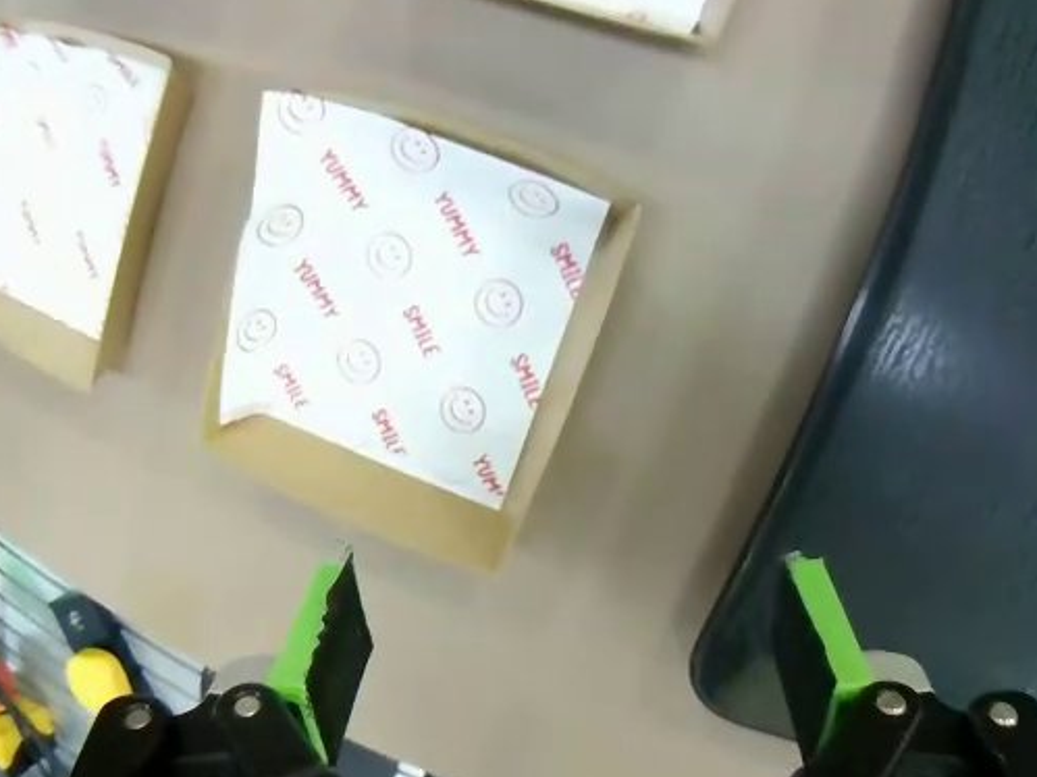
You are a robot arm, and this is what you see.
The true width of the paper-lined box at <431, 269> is 13.3 centimeters.
